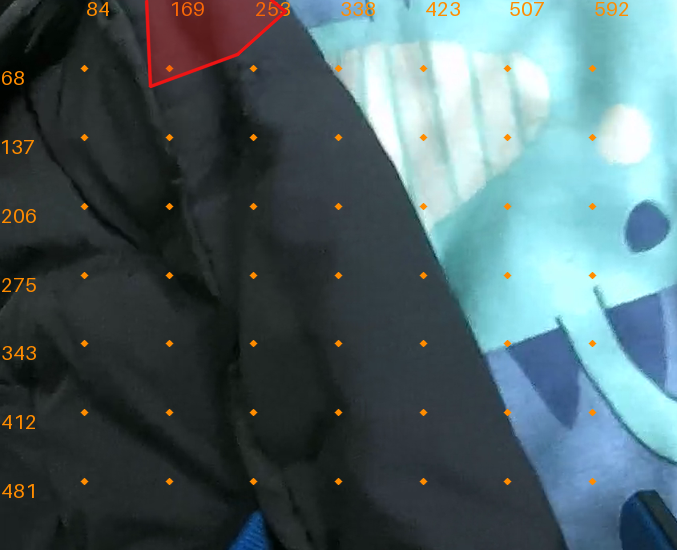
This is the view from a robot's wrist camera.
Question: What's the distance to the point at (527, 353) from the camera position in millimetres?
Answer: 112

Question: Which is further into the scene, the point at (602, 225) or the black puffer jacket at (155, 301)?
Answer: black puffer jacket at (155, 301)

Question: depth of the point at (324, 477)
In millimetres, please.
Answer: 92

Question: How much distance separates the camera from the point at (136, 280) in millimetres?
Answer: 133

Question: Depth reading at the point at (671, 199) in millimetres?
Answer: 99

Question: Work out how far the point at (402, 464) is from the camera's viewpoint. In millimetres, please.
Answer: 84

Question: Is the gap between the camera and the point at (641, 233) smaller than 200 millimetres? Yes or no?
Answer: Yes

